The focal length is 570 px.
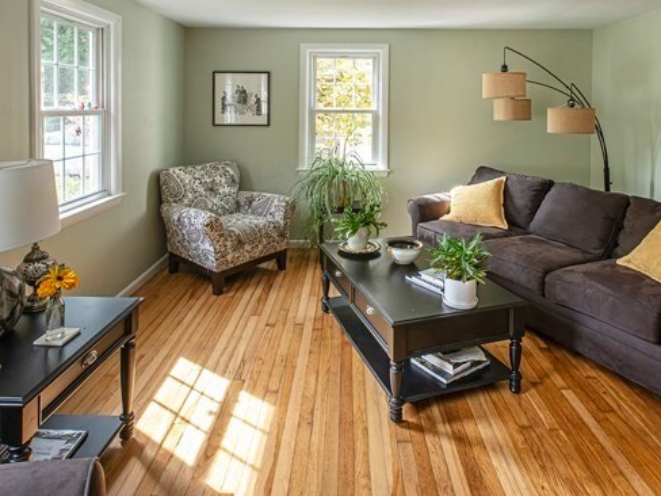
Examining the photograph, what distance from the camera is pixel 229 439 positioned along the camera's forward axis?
8.15 feet

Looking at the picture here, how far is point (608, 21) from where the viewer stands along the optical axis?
502cm

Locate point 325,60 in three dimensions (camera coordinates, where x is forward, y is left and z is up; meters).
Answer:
(5.74, 0.05, 1.90)

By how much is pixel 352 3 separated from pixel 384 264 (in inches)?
85.0

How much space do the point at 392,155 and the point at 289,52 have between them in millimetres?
1455

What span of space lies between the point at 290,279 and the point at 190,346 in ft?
5.09

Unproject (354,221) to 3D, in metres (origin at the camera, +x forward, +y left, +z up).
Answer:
(3.65, -0.15, 0.17)

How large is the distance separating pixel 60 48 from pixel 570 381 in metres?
3.60

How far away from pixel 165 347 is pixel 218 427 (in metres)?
1.03

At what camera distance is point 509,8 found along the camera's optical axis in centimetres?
444

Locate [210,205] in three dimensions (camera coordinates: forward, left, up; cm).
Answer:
(518, 108, 39)

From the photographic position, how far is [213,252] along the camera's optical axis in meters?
4.42

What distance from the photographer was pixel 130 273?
4.51 metres

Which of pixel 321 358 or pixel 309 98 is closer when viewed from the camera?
pixel 321 358

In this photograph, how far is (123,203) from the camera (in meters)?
4.33

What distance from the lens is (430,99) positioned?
5683mm

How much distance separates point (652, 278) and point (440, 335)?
127 centimetres

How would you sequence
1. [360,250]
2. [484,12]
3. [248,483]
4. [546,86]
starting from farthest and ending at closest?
1. [546,86]
2. [484,12]
3. [360,250]
4. [248,483]

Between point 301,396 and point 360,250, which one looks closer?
point 301,396

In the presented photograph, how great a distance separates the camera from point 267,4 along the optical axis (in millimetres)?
4436

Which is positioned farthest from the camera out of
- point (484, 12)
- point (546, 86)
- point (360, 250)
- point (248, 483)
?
point (546, 86)

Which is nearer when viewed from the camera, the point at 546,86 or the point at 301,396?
the point at 301,396

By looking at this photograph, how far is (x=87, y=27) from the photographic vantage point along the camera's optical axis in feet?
12.8
